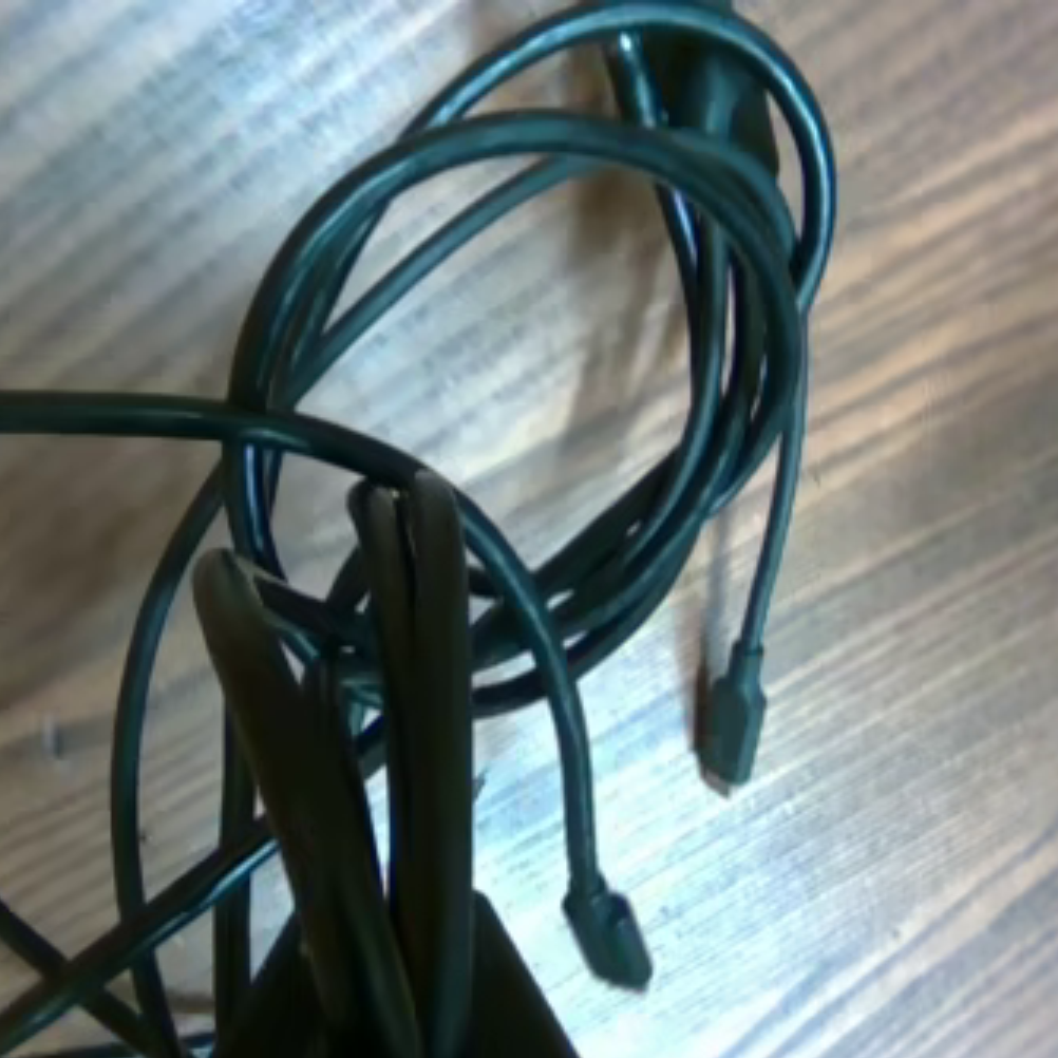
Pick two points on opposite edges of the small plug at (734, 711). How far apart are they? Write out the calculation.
Physical size ≈ 3.2 cm
Edges: (719, 782), (747, 652)
Size in the image = √((747 − 719)² + (782 − 652)²) = 133 px
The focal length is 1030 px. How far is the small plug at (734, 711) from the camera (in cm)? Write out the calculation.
Distance = focal length × physical size ÷ size in the image = 1030 × 3.2 ÷ 133 = 24.8 cm
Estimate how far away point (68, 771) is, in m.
0.209
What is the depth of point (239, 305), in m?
0.193
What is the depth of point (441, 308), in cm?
20.0
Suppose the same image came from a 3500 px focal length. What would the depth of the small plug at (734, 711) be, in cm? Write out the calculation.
Distance = focal length × physical size ÷ size in the image = 3500 × 3.2 ÷ 133 = 84.2 cm
